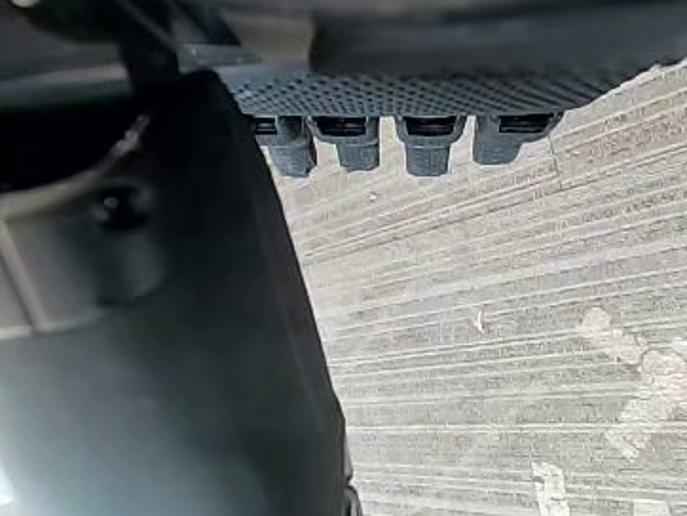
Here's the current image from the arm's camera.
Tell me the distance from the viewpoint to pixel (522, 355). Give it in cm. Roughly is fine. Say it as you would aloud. seventy-one centimetres
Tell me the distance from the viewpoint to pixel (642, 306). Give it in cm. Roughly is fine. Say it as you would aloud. sixty centimetres
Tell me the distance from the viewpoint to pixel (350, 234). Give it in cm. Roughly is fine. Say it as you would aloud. eighty-eight centimetres
